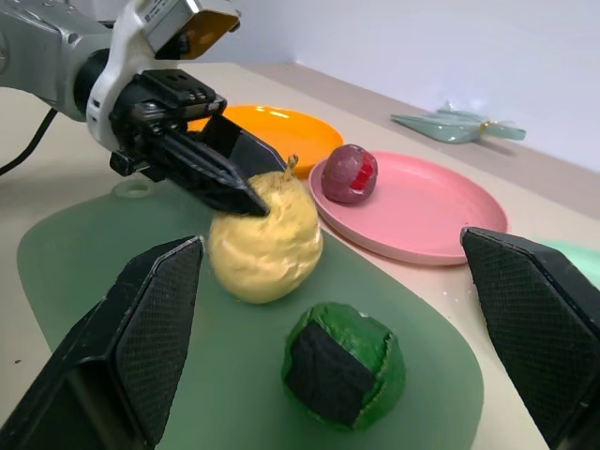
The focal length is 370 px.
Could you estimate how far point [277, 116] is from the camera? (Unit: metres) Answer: 0.520
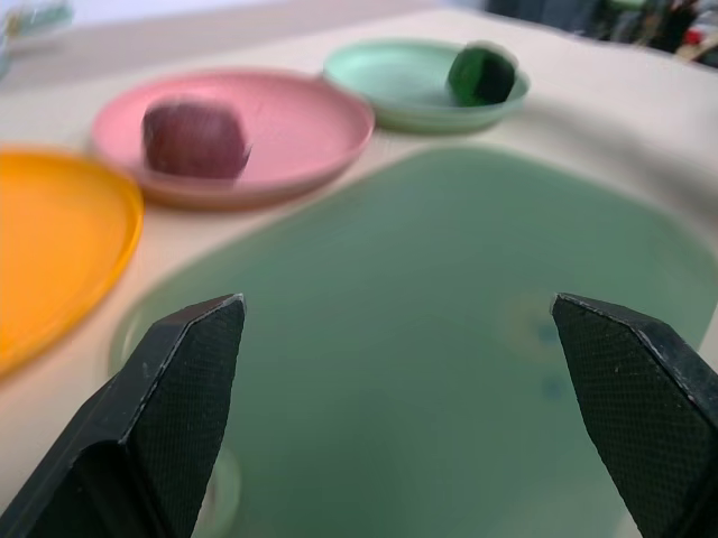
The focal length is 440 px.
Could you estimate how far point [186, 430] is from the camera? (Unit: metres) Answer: 0.070
